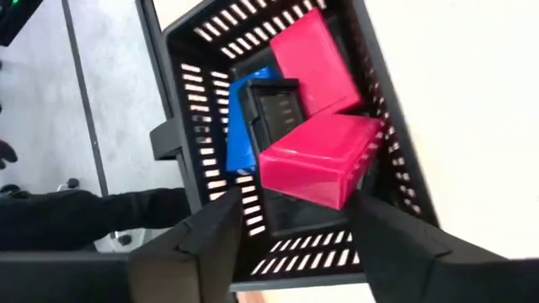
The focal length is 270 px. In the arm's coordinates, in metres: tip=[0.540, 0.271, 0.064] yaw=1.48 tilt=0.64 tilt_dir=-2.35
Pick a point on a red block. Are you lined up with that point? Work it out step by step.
Red block: at (316, 160)
Going straight down, the gripper lands at: (296, 199)
Gap right in the image: about 0.013 m
Gap up in the image: about 0.015 m
Image right, in the arm's axes = (cos(yaw), sin(yaw)) = (cos(1.48), sin(1.48)) = (0.091, 0.996)
Image up, in the arm's axes = (-sin(yaw), cos(yaw)) = (-0.996, 0.091)
Move = gap right * image right + gap up * image up = 0.013 * (0.091, 0.996) + 0.015 * (-0.996, 0.091) = (-0.014, 0.014) m
New position = tip + move = (0.540, 0.271) + (-0.014, 0.014) = (0.526, 0.285) m
Distance to move = sqrt((-0.014)^2 + 0.014^2) = 0.01980 m
Lined up (within 0.02 m)? 0.01980 < 0.02, so yes
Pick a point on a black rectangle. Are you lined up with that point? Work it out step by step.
Black rectangle: at (274, 109)
Going straight down, the gripper lands at: (296, 199)
Gap right in the image: about -0.026 m
Gap up in the image: about 0.044 m
Image right, in the arm's axes = (cos(yaw), sin(yaw)) = (cos(1.48), sin(1.48)) = (0.091, 0.996)
Image up, in the arm's axes = (-sin(yaw), cos(yaw)) = (-0.996, 0.091)
Move = gap right * image right + gap up * image up = -0.026 * (0.091, 0.996) + 0.044 * (-0.996, 0.091) = (-0.046, -0.022) m
New position = tip + move = (0.540, 0.271) + (-0.046, -0.022) = (0.494, 0.249) m
Distance to move = sqrt((-0.046)^2 + (-0.022)^2) = 0.051 m
Lined up (within 0.02 m)? 0.051 >= 0.02, so no
